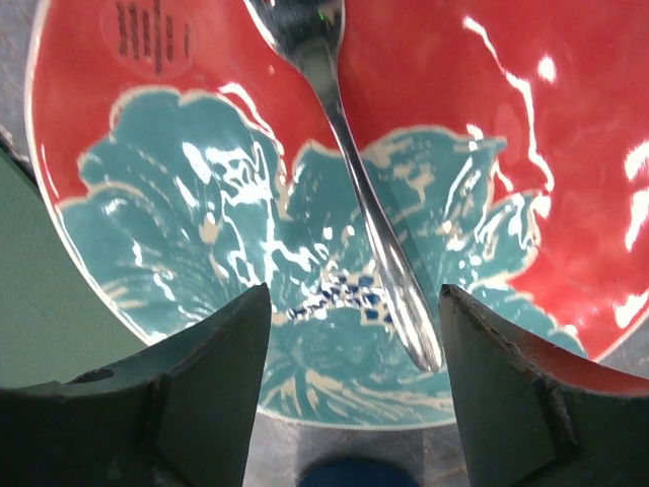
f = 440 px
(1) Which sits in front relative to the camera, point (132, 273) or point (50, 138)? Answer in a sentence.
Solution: Of point (50, 138) and point (132, 273), the one nearer the lens is point (50, 138).
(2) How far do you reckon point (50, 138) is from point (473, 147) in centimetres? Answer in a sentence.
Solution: The Euclidean distance from point (50, 138) to point (473, 147) measures 13.4 cm.
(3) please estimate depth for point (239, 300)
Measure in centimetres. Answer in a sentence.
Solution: The distance between the lens and point (239, 300) is 12.8 cm.
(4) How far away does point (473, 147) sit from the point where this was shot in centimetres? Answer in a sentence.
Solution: Measured from the camera, point (473, 147) is 14.3 cm away.
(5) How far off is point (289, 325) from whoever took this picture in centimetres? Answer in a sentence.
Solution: Point (289, 325) lies at roughly 18.6 cm from the camera.
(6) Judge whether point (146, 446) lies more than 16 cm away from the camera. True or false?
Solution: false
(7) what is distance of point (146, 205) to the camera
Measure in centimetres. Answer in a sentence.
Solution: The z-distance from the camera to point (146, 205) is 16.1 cm.
